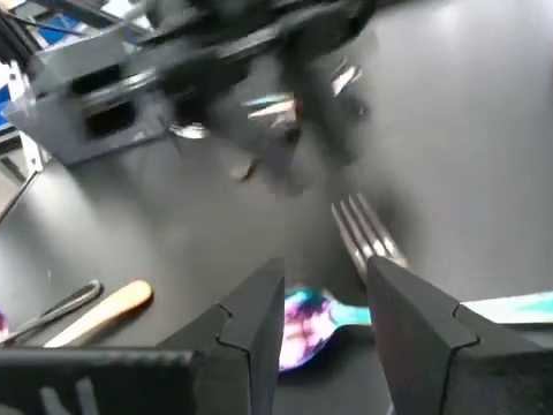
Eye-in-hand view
How far is point (377, 52) from where the picture was taken? Use metres. Reply in plain English.
Answer: It's about 0.412 m away.
Locate a silver fork and estimate the distance from the camera (metres).
Answer: (364, 240), 0.228 m
How far is it from point (232, 231) over to point (57, 292)? Use metres. Reply in plain English.
Answer: My estimate is 0.151 m.
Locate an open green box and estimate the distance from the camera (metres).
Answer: I can't find the open green box in this picture.
